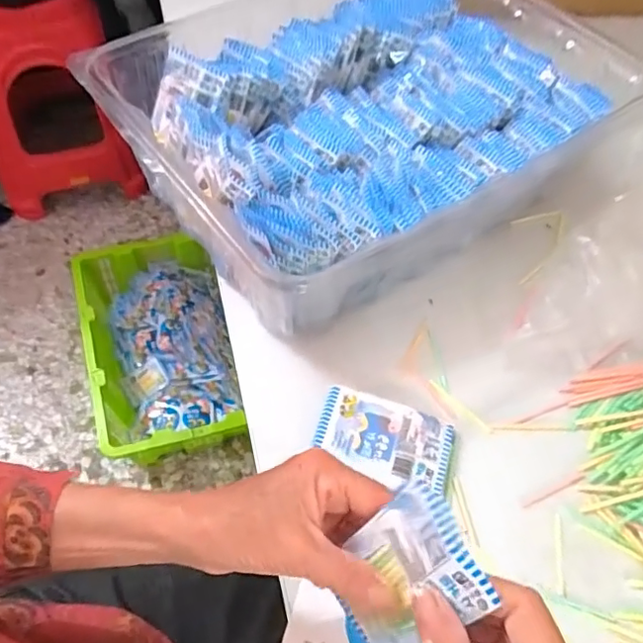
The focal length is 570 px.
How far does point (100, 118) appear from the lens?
3.943ft

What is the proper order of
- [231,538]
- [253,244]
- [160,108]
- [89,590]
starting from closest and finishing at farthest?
1. [231,538]
2. [253,244]
3. [89,590]
4. [160,108]

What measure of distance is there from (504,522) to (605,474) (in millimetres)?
95

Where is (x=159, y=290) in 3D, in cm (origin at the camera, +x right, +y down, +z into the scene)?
(-34.3, -6.5, 117.9)

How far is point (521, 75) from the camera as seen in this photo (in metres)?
0.62

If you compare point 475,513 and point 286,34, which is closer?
point 475,513

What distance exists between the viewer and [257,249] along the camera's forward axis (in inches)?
16.90

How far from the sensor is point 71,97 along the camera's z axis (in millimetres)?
1165

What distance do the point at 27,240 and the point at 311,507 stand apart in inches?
50.77

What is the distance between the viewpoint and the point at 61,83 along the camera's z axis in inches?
44.91

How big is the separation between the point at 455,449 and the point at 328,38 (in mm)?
435

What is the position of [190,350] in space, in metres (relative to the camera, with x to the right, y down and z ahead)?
(-0.268, 0.060, 1.132)

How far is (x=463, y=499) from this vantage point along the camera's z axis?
1.465ft

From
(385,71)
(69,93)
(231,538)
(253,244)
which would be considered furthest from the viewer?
(69,93)

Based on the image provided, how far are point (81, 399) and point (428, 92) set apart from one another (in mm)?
891

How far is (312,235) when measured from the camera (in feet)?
1.48

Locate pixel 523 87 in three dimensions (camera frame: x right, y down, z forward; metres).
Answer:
(0.201, -0.234, 0.614)

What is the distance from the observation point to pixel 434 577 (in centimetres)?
26.0

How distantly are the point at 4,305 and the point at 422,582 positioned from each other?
125.8 centimetres

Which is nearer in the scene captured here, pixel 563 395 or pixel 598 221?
pixel 563 395

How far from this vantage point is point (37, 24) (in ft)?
3.37

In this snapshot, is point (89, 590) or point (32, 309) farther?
point (32, 309)

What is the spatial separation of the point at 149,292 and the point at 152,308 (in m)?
0.04
